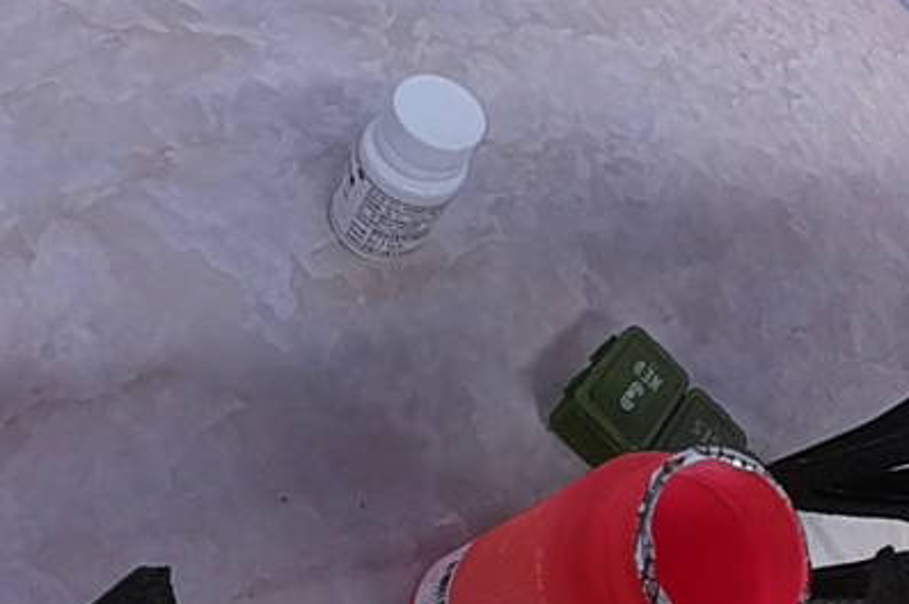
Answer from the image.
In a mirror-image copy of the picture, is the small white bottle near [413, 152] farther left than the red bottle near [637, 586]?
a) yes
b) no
b)
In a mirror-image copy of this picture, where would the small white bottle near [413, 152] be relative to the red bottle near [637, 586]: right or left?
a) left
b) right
b)
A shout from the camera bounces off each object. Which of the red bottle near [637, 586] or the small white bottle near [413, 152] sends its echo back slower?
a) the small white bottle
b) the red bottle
a)
